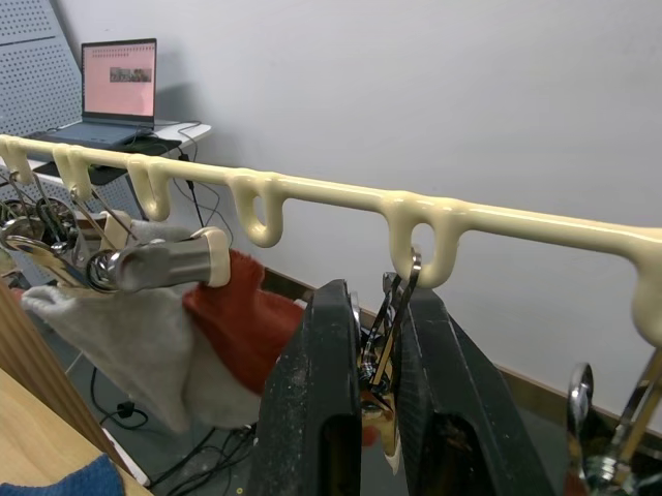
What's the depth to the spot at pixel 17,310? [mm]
About 384 millimeters.
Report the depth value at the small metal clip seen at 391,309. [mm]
Looks like 83 millimeters.
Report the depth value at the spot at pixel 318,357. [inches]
It's roughly 2.7 inches from the lens.
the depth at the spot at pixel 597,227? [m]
Somewhere near 0.068 meters.
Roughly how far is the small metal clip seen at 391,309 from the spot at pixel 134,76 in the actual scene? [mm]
About 1179 millimeters apart.
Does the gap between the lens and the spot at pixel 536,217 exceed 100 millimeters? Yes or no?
No.
